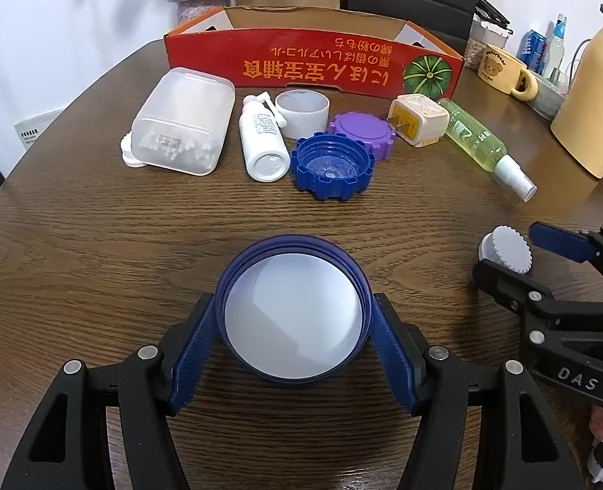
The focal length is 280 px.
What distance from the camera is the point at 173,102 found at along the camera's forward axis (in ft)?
0.510

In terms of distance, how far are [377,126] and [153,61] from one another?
0.398 m

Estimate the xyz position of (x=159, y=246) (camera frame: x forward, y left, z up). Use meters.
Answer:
(0.147, 0.082, -0.002)

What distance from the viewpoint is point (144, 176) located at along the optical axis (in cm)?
18.0

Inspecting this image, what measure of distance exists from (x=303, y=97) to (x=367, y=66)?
0.290 feet

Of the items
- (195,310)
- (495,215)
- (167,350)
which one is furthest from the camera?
(495,215)

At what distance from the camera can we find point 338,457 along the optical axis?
9.4cm

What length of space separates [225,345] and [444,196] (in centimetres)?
17.5

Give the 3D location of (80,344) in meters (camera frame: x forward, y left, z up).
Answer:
(0.108, 0.118, -0.057)

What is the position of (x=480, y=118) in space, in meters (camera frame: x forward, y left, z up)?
(0.276, -0.232, 0.156)

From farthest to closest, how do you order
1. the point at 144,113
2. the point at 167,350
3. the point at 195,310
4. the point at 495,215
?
the point at 495,215
the point at 144,113
the point at 195,310
the point at 167,350

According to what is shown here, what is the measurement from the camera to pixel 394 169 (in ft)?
0.643

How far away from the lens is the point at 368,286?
0.119m

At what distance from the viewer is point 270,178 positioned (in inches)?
6.89

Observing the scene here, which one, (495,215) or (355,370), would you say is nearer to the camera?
(355,370)

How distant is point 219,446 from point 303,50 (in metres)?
0.309

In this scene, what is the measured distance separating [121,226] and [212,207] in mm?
63

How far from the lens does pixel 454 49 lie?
0.383 metres

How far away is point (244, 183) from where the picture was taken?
0.179 m

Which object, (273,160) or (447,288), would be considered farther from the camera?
(273,160)

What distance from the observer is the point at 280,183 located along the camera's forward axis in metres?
0.180

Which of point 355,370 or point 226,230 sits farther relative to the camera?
point 226,230

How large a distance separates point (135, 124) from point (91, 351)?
0.136 metres
